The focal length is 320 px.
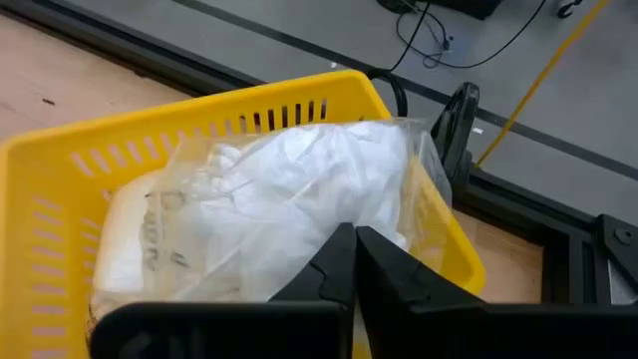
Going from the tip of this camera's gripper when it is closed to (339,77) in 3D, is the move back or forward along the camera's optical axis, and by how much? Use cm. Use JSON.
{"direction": "forward", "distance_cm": 4.7}

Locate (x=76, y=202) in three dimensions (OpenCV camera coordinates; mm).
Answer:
(-106, 9, 138)

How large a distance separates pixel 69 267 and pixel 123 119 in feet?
0.20

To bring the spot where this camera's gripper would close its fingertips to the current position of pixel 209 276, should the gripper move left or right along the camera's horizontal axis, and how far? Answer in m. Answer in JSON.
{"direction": "left", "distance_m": 0.045}

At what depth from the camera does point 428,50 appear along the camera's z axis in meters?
1.65

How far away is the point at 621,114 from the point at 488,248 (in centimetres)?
198.6

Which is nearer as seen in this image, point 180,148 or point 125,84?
point 180,148

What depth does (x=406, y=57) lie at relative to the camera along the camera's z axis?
5.253 feet

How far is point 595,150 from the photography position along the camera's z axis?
4.645 feet

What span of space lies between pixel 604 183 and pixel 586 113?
42.3cm

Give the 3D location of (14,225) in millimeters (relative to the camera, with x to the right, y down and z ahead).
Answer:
(-104, 15, 109)

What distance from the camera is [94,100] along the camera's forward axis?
0.676 feet

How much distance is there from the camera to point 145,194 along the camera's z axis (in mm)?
135

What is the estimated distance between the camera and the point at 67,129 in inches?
4.96

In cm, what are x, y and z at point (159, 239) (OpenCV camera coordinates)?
(-5.9, 2.2, 11.7)

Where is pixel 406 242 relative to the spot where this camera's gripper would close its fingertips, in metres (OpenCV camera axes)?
(0.019, 0.003, 0.002)

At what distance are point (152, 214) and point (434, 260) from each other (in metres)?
0.11

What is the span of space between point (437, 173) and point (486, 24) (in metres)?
2.14

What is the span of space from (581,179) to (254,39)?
1.58m

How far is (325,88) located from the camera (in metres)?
0.16

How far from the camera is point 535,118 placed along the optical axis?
1485 millimetres

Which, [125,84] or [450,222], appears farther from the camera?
[125,84]

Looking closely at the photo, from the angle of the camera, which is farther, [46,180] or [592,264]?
[592,264]

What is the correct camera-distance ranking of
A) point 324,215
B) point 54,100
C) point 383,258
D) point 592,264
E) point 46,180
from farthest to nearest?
point 54,100 > point 592,264 > point 46,180 > point 324,215 > point 383,258

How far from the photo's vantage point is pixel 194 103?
13.9 centimetres

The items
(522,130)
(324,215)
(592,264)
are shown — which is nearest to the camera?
(324,215)

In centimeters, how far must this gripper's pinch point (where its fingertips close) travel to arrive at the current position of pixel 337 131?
3.8
